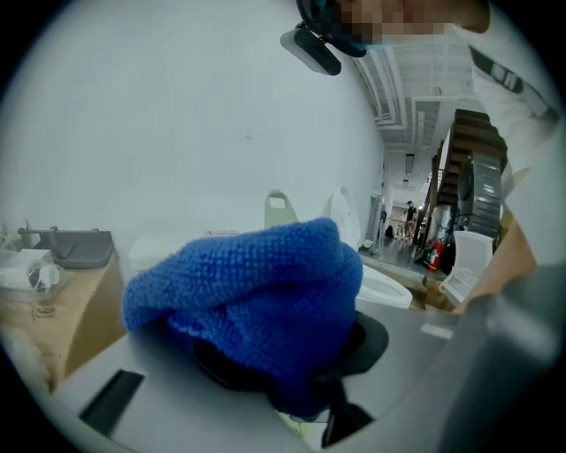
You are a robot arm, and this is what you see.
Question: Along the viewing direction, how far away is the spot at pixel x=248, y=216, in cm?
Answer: It's about 51.6 cm away.

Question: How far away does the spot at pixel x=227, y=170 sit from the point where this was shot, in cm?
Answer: About 42.5 cm.

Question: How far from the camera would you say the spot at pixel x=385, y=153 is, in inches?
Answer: 98.7 in or so.

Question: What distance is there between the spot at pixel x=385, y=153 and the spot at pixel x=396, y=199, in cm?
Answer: I get 340.7 cm.

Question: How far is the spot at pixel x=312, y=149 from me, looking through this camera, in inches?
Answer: It's 28.1 in away.

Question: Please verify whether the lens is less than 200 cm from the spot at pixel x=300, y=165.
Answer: yes

